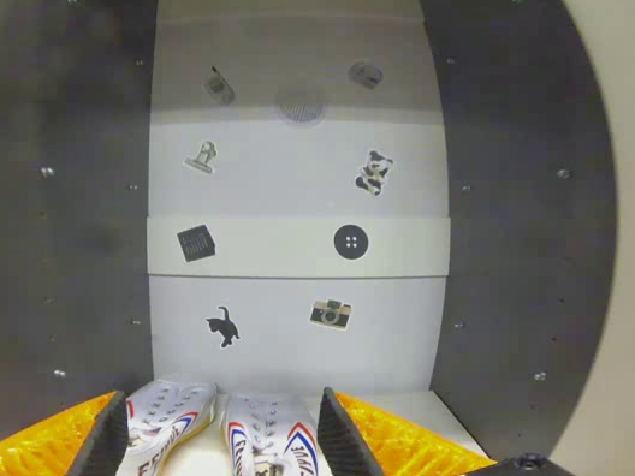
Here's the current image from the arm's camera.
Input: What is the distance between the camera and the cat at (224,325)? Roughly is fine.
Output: 42 cm.
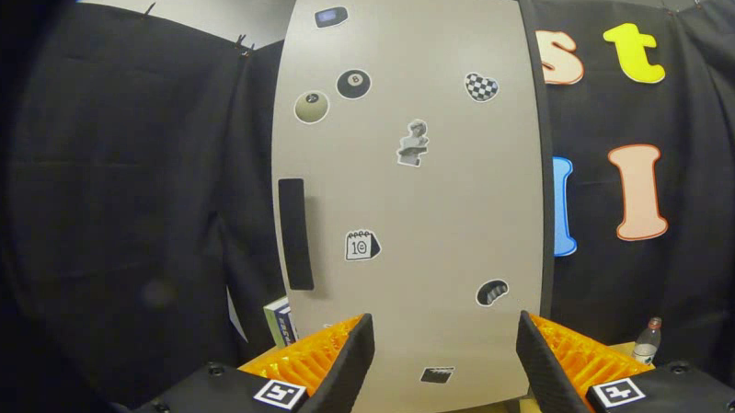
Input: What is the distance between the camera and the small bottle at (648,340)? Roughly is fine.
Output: 38 cm.
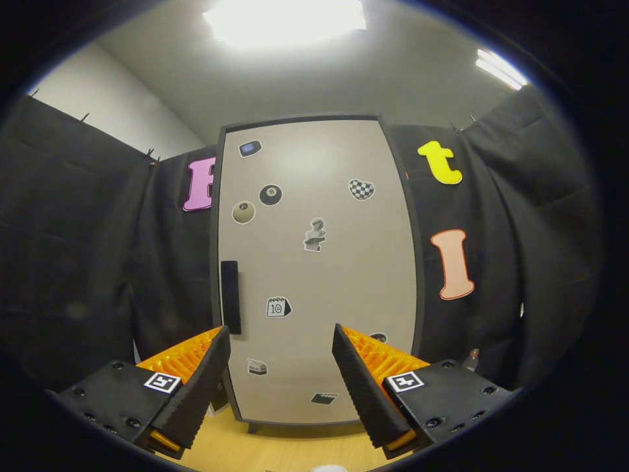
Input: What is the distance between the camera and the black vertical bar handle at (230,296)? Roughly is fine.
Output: 32 cm.
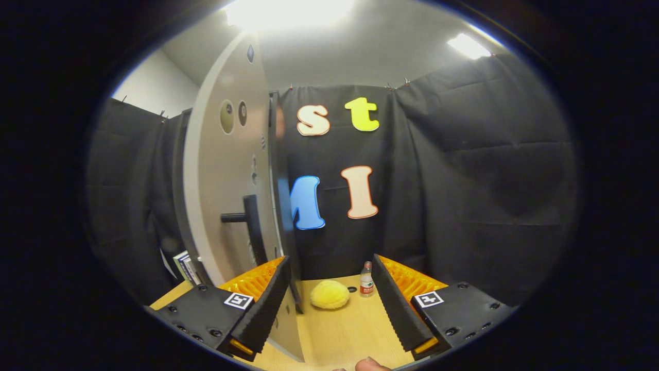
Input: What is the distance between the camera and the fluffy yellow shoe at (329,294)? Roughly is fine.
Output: 58 cm.
